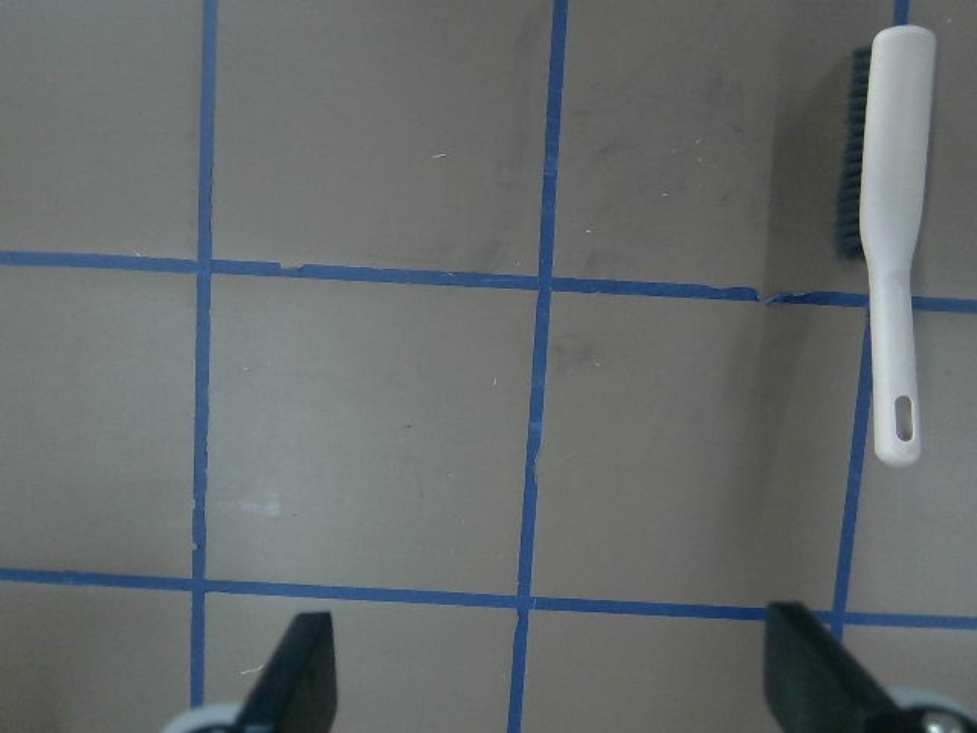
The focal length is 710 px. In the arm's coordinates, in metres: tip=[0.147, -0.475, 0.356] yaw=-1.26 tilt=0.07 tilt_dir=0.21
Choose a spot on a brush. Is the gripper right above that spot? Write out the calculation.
Brush: pixel (883, 179)
Spot straight below the gripper: (510, 429)
Error right in the image ≈ 0.238 m
Error up in the image ≈ 0.160 m
Image right, in the arm's axes = (cos(yaw), sin(yaw)) = (cos(-1.26), sin(-1.26)) = (0.306, -0.952)
Image up, in the arm's axes = (-sin(yaw), cos(yaw)) = (0.952, 0.306)
Move = error right × image right + error up × image up = 0.238 × (0.306, -0.952) + 0.160 × (0.952, 0.306) = (0.225, -0.178) m
New position = tip + move = (0.147, -0.475) + (0.225, -0.178) = (0.372, -0.653) m
Distance to move = √(0.225² + (-0.178)²) = 0.287 m
Lined up (within 0.02 m)? 0.287 ≥ 0.02, so no
